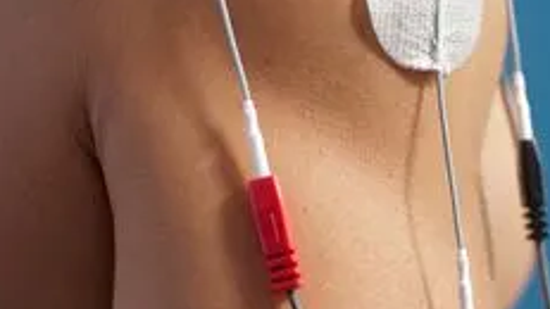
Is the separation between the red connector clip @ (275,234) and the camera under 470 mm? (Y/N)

N

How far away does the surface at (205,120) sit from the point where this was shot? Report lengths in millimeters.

The depth is 690 mm.

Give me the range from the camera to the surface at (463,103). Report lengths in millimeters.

Roughly 719 mm.

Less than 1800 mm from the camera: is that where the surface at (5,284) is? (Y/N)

Y

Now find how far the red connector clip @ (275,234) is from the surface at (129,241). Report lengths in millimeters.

My estimate is 52 mm.

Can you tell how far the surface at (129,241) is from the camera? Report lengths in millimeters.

Around 694 mm.

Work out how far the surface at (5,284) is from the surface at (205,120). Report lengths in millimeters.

That's roughly 102 mm.

